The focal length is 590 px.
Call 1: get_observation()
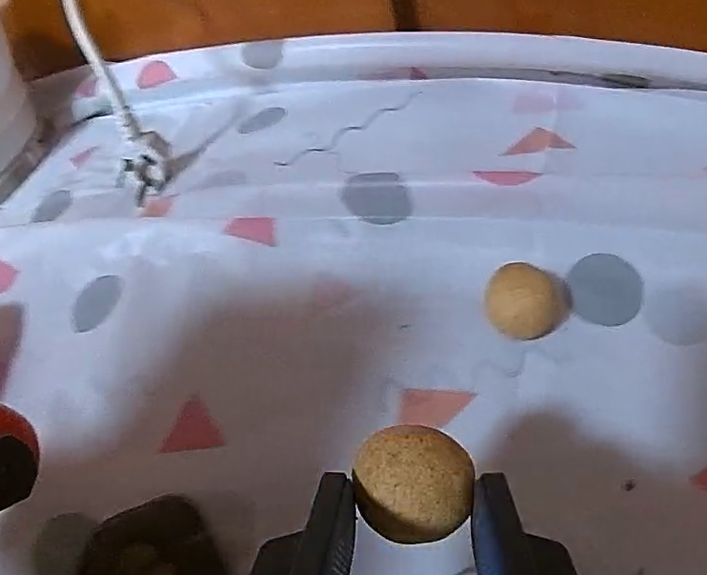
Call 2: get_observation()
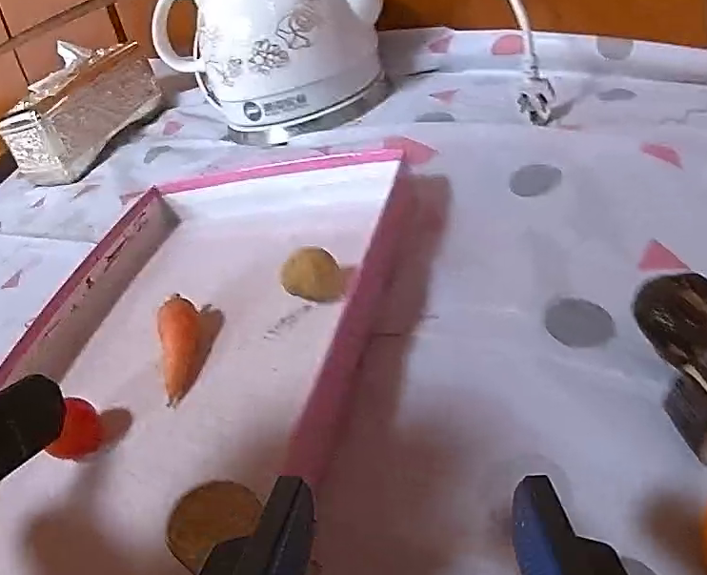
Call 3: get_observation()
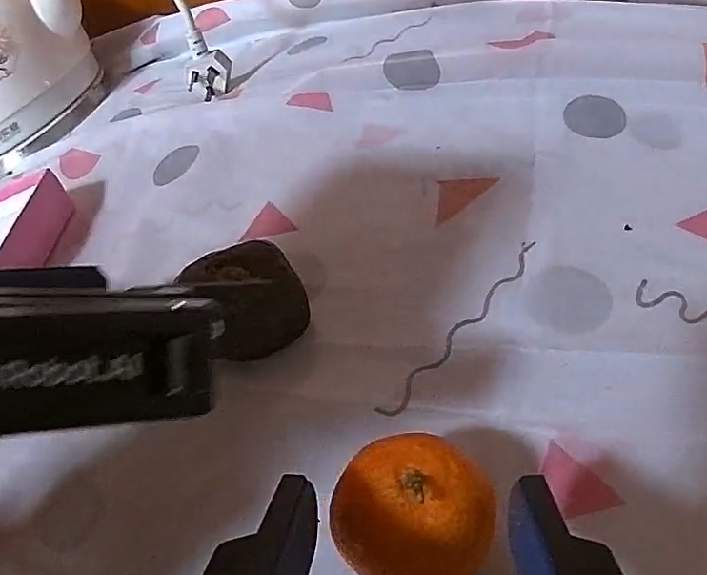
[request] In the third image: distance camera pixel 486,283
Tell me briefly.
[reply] The camera is separated from pixel 486,283 by 202 mm.
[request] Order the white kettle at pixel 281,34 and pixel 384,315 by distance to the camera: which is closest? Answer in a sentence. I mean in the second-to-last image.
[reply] When the white kettle at pixel 281,34 and pixel 384,315 are compared by distance to the camera, the closer is pixel 384,315.
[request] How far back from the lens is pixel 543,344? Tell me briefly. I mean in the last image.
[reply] Pixel 543,344 lies at roughly 178 mm from the camera.
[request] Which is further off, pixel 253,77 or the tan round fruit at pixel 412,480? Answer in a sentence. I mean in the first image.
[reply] Given pixel 253,77 and the tan round fruit at pixel 412,480, the farther one from the lens is pixel 253,77.
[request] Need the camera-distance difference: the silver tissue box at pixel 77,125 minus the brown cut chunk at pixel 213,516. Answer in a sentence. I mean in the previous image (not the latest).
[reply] With the brown cut chunk at pixel 213,516 set to zero depth, the silver tissue box at pixel 77,125 sits at 400 mm.
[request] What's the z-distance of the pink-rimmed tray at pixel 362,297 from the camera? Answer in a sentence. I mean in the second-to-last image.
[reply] The camera is separated from the pink-rimmed tray at pixel 362,297 by 247 mm.
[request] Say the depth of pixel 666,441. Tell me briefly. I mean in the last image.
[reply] The distance between the lens and pixel 666,441 is 143 mm.
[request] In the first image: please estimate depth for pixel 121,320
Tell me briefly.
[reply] The distance from the camera to pixel 121,320 is 244 mm.
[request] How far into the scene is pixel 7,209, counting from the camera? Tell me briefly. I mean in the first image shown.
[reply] The distance between the lens and pixel 7,209 is 364 mm.
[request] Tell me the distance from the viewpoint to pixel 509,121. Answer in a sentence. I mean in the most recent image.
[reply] From where the picture was taken, pixel 509,121 is about 268 mm away.
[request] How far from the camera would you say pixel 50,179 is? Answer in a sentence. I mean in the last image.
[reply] From where the picture was taken, pixel 50,179 is about 299 mm away.
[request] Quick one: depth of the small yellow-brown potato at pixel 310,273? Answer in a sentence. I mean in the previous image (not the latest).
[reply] The distance from the camera to the small yellow-brown potato at pixel 310,273 is 278 mm.
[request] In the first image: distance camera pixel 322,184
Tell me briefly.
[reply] The z-distance from the camera to pixel 322,184 is 254 mm.
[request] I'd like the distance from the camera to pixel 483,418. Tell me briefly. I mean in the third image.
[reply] The range from the camera to pixel 483,418 is 164 mm.
